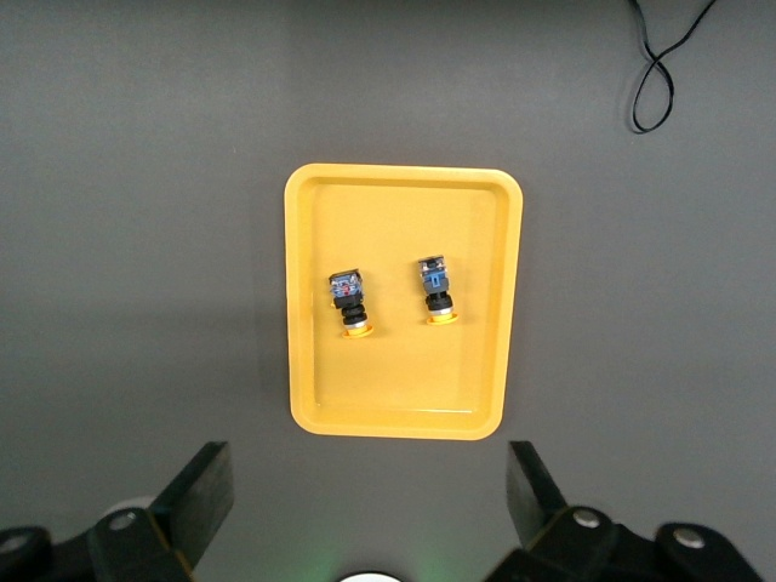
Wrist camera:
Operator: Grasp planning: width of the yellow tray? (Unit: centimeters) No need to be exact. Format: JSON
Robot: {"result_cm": 26}
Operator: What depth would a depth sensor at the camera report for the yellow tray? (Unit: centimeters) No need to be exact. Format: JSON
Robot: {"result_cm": 61}
